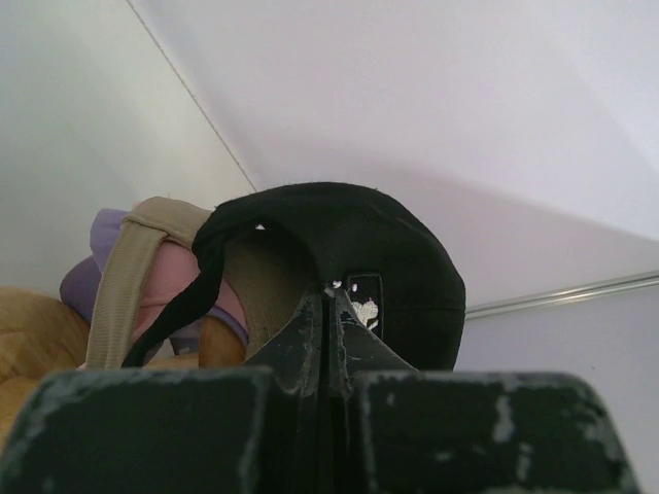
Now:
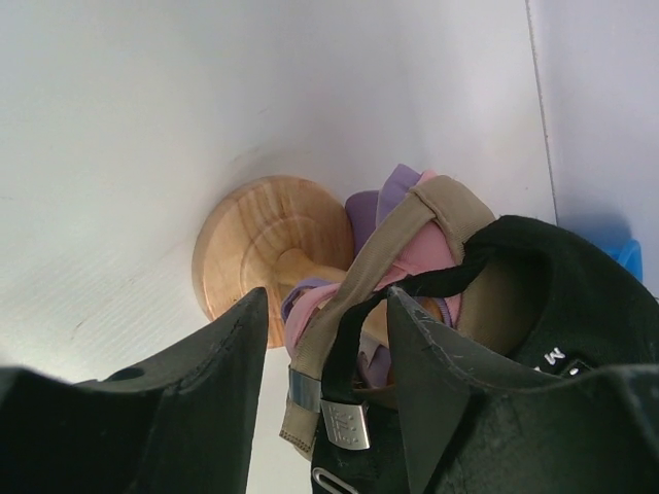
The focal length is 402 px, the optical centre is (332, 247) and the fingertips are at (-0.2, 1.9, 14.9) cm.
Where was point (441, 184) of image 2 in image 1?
[157, 204]
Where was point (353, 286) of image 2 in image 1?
[104, 354]
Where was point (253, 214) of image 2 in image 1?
out of view
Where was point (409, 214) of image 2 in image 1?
[134, 243]
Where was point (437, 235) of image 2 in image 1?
[178, 251]
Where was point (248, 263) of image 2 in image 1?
out of view
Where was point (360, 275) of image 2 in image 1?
[107, 336]
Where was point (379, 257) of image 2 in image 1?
[119, 302]
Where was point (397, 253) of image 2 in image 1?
[142, 288]
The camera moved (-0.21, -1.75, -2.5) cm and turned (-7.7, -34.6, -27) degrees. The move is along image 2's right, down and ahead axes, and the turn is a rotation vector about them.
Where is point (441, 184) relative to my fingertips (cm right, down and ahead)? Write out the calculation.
Match in image 1: (157, 204)
Lens distortion: small
With the camera's turn undone = (157, 204) rotated by (7.7, 34.6, 27) degrees = (452, 135)
Parallax in y = 135 - 184 = -49 px
Pixels from centre = 135 - 247 = -112 px
Depth = (focal length × move down - pixels from centre × move ahead) / parallax = (402 × (-1.75) - (-112) × (-2.5)) / (-49) = (-703.5 - 280) / (-49) = -983.5 / (-49) = 20.1 cm
Right of the camera = (x - centre x) × depth / focal length = (441 - 332) × 20.1 / 402 = 5.5 cm
Down from the camera = (y - centre y) × depth / focal length = (184 - 247) × 20.1 / 402 = -3.2 cm
From the fingertips = (right, down, depth) - fingertips = (5.5, -3.2, 20.1) - (-0.2, 1.9, 14.9) = (5.7, -5.1, 5.2) cm
Would closing now pinch that exact spot? no
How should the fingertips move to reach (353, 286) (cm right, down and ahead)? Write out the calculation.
Match in image 1: (104, 354)
Lens distortion: small
With the camera's turn undone = (104, 354) rotated by (7.7, 34.6, 27) degrees = (354, 242)
Parallax in y = 242 - 286 = -44 px
Pixels from centre = 242 - 247 = -5 px
Depth = (focal length × move down - pixels from centre × move ahead) / parallax = (402 × (-1.75) - (-5) × (-2.5)) / (-44) = (-703.5 - 12.5) / (-44) = -716 / (-44) = 16.3 cm
Right of the camera = (x - centre x) × depth / focal length = (353 - 332) × 16.3 / 402 = 0.9 cm
Down from the camera = (y - centre y) × depth / focal length = (286 - 247) × 16.3 / 402 = 1.6 cm
From the fingertips = (right, down, depth) - fingertips = (0.9, 1.6, 16.3) - (-0.2, 1.9, 14.9) = (1.1, -0.3, 1.4) cm
Would closing now pinch that exact spot? maybe
